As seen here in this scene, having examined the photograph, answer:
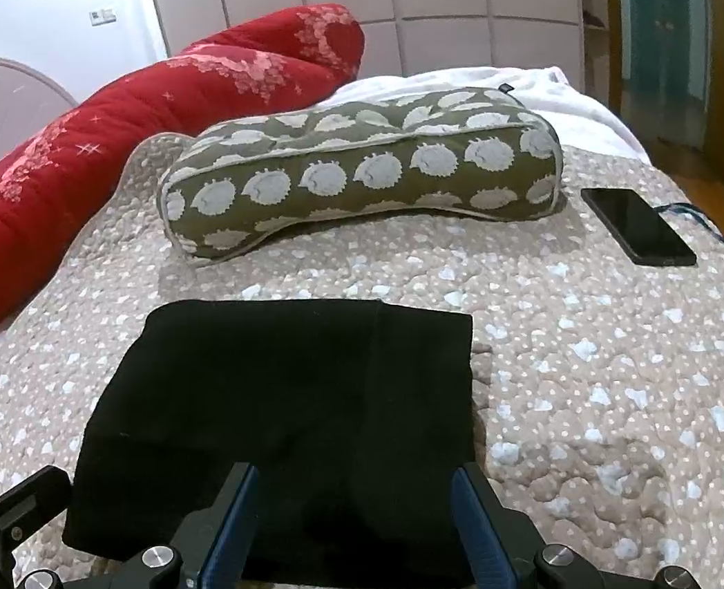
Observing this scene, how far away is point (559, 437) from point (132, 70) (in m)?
2.335

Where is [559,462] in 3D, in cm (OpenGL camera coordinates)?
(10.2, -8.2, -18.8)

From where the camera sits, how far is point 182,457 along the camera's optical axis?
178 millimetres

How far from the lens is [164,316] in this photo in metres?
0.240

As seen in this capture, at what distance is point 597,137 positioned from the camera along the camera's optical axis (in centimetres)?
64.9

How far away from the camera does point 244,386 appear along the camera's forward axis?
20.0 cm

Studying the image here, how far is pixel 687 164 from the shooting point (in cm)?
204.4

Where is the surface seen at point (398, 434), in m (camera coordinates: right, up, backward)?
(0.016, -0.059, -0.175)

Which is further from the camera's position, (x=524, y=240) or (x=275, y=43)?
(x=275, y=43)

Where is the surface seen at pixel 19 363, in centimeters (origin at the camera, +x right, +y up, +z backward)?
(-34.8, -5.4, -32.8)

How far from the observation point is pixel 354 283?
1.139 feet

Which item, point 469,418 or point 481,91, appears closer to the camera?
point 469,418

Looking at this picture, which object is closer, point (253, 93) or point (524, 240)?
point (524, 240)

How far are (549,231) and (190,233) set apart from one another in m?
0.341

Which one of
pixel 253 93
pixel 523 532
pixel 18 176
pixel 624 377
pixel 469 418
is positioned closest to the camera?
pixel 523 532

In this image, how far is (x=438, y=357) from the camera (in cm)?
19.9

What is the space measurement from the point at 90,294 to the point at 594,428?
507 mm

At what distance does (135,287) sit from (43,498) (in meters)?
0.344

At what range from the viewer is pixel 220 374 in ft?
0.673

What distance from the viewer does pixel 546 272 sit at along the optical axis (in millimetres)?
322

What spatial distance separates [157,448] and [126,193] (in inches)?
19.18

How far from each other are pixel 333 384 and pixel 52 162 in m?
0.544

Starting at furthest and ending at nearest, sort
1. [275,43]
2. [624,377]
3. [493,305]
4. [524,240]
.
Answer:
[275,43] > [524,240] > [493,305] > [624,377]
